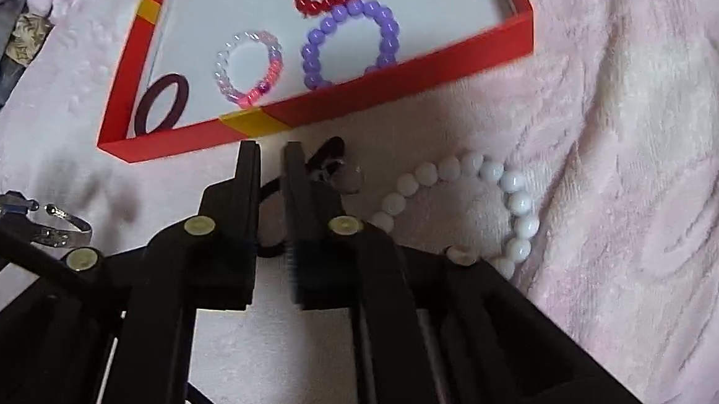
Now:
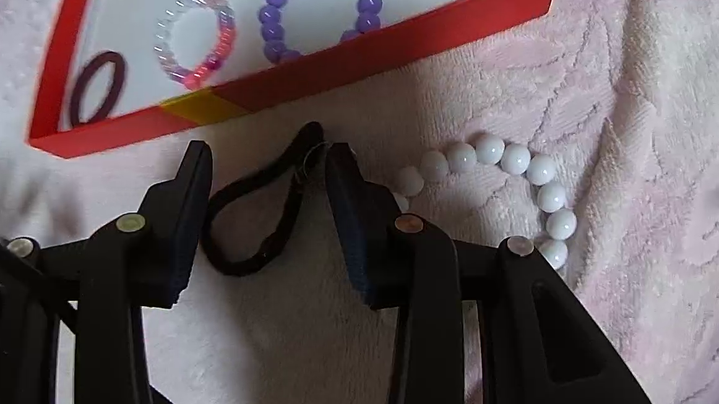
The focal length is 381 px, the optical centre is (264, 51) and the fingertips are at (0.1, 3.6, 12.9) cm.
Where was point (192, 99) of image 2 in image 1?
[245, 116]
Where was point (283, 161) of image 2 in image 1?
[307, 167]
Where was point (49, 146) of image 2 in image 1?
[116, 150]
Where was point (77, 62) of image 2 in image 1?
[144, 82]
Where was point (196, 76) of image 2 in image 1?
[249, 98]
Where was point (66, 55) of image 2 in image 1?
[135, 76]
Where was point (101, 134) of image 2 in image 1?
[163, 142]
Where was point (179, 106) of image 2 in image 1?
[234, 120]
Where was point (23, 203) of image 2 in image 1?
[83, 199]
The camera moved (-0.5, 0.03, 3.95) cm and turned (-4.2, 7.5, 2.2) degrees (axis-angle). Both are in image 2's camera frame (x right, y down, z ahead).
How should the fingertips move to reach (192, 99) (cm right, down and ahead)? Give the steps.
In image 1: (245, 116)
Lens distortion: small
Without the rotation = (245, 116) rotated by (4.2, -7.5, -2.2) degrees = (197, 90)
Shift in y = 90 - 99 = -9 px, too small to triangulate
Estimated depth: about 13.9 cm
Right of the camera = (x - centre x) * depth / focal length = (192 - 264) * 13.9 / 381 = -2.6 cm
Down from the camera = (y - centre y) * depth / focal length = (99 - 51) * 13.9 / 381 = 1.8 cm
From the fingertips = (right, down, depth) - fingertips = (-2.6, 1.8, 13.9) - (0.1, 3.6, 12.9) = (-2.7, -1.8, 1.0) cm
If I closed now, would that point be between the fingertips? maybe
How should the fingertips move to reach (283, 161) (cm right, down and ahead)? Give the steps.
In image 1: (307, 167)
Lens distortion: too large to triangulate
Estimated depth: about 13.6 cm
Right of the camera = (x - centre x) * depth / focal length = (283 - 264) * 13.6 / 381 = 0.7 cm
Down from the camera = (y - centre y) * depth / focal length = (161 - 51) * 13.6 / 381 = 3.9 cm
From the fingertips = (right, down, depth) - fingertips = (0.7, 3.9, 13.6) - (0.1, 3.6, 12.9) = (0.6, 0.3, 0.7) cm
If I closed now, would that point be between the fingertips? maybe
